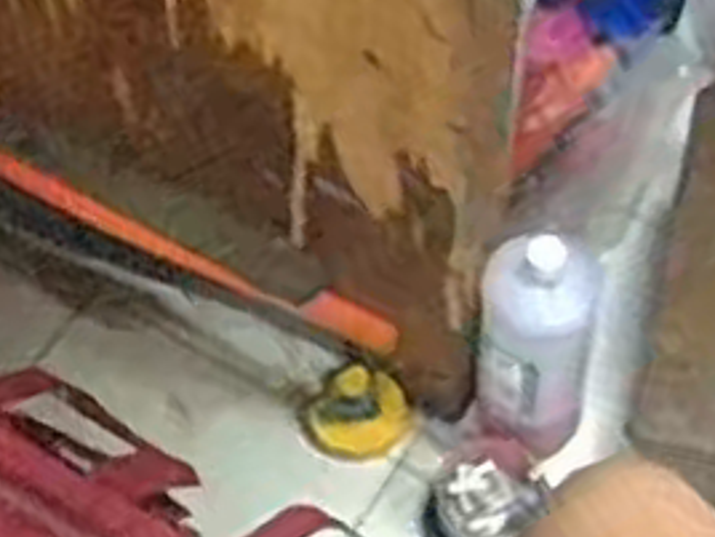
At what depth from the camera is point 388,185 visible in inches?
42.02

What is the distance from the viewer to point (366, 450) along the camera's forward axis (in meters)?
1.291

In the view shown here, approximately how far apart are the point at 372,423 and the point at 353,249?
0.190m

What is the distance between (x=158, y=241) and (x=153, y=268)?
63mm

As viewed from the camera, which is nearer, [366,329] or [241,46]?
[241,46]

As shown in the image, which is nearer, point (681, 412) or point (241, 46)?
point (241, 46)

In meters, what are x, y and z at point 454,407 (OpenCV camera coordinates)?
(0.076, 0.108, 1.278)

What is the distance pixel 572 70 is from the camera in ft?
4.438

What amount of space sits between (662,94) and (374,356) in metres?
0.338

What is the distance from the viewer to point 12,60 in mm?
1234

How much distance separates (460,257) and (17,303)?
560mm

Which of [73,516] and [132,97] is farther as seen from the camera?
[132,97]

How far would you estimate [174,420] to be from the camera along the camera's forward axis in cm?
132.7

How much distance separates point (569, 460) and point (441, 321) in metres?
0.153

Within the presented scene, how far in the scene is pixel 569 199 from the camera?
1374 mm

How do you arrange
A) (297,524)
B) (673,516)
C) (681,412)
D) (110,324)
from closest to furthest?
(673,516)
(297,524)
(681,412)
(110,324)

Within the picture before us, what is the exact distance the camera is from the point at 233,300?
136.1 centimetres

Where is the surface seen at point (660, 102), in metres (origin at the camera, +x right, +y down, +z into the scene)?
(0.253, -0.138, 1.386)

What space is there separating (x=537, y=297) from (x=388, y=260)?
10.8 cm

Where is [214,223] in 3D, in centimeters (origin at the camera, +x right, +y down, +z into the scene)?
(-10.9, -3.5, 125.2)

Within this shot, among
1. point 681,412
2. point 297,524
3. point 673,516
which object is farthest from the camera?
point 681,412

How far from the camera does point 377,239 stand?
113.9 cm

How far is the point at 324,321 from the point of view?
128.1 centimetres
